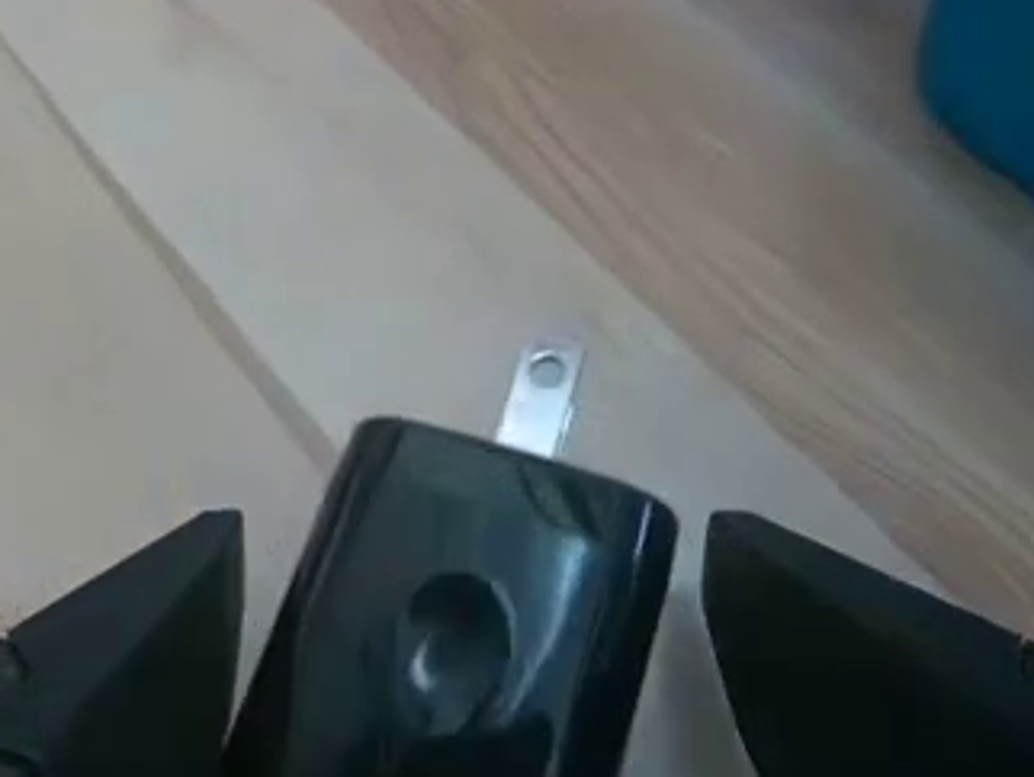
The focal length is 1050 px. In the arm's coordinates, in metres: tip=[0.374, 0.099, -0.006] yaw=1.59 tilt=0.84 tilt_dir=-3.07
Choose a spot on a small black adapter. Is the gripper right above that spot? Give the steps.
Small black adapter: at (451, 659)
Spot straight below the gripper: (481, 548)
Gap right in the picture ≈ -0.003 m
Gap up in the picture ≈ -0.015 m
Picture right, in the arm's axes = (cos(yaw), sin(yaw)) = (cos(1.59), sin(1.59)) = (-0.019, 1.000)
Picture up, in the arm's axes = (-sin(yaw), cos(yaw)) = (-1.000, -0.019)
Move = gap right × picture right + gap up × picture up = -0.003 × (-0.019, 1.000) + (-0.015) × (-1.000, -0.019) = (0.015, -0.003) m
Target = tip + move = (0.374, 0.099) + (0.015, -0.003) = (0.389, 0.096) m
Length of the move = √(0.015² + (-0.003)²) = 0.015 m
Lined up (within 0.02 m)? 0.015 < 0.02, so yes
